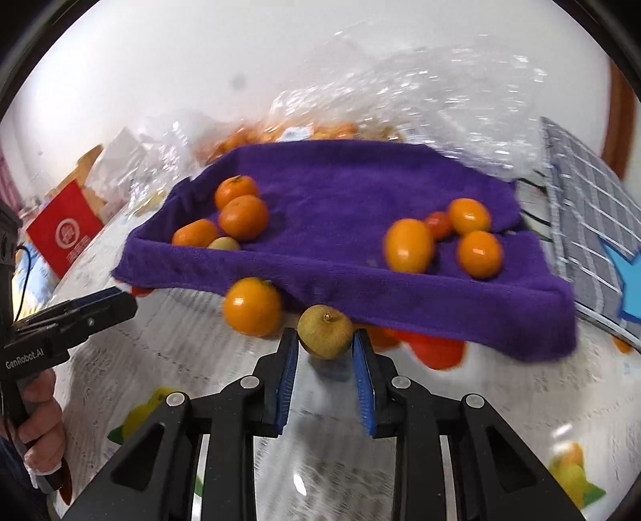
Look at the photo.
Looking at the picture, what's the actual width of the small yellow-brown fruit (millimetres)? 28 mm.
I need the actual distance from the purple towel at (341,200) to the loose orange at (252,307), not the on-screen one. Measure in millimetres. 143 mm.
